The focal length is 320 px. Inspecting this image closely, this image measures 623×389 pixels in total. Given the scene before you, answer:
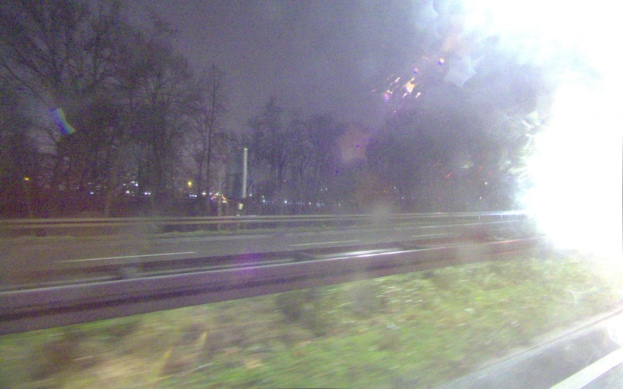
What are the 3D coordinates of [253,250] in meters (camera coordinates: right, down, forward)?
(-1.64, 1.41, 8.69)

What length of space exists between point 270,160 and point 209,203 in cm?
2683

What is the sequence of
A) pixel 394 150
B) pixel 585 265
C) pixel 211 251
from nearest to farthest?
1. pixel 585 265
2. pixel 211 251
3. pixel 394 150

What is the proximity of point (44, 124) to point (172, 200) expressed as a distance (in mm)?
11838

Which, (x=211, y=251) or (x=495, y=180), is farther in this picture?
(x=495, y=180)

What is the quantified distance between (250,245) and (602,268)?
27.5ft

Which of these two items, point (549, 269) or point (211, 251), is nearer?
point (549, 269)

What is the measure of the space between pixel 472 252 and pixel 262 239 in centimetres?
764

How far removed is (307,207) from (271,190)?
252 centimetres

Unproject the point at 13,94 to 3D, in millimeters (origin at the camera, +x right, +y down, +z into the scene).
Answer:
(-17944, -5870, 19106)

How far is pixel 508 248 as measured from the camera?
572 cm

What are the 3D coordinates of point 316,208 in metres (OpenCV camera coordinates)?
(0.20, 0.69, 20.24)

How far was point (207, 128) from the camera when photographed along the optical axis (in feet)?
128

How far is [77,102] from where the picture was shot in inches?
797

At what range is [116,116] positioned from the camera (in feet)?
61.5

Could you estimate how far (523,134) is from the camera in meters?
40.0

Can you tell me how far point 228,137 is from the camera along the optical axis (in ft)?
141

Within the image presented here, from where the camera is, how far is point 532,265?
18.8ft

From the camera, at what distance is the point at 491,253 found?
5.33m

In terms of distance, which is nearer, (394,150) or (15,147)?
(15,147)

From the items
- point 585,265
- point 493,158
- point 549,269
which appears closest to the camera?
point 549,269

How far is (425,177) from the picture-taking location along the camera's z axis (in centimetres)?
2798

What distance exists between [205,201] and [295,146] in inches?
985
